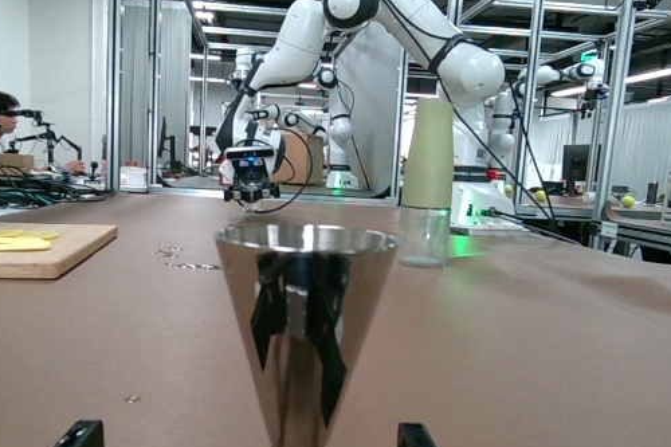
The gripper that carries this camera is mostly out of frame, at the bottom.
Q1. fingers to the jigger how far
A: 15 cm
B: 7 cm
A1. B

